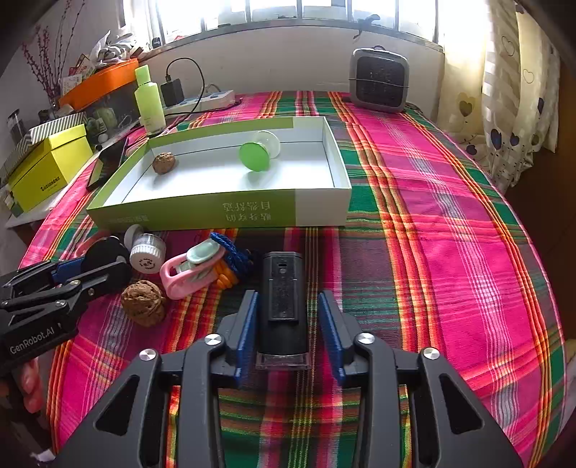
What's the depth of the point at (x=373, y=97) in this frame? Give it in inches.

13.3 inches.

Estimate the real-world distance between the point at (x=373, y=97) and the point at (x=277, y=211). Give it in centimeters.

36.1 centimeters.

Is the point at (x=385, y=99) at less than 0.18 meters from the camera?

Nope.

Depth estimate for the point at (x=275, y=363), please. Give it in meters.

0.095 meters.

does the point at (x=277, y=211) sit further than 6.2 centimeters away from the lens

Yep.

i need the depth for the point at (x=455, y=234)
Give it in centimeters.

15.2 centimeters.

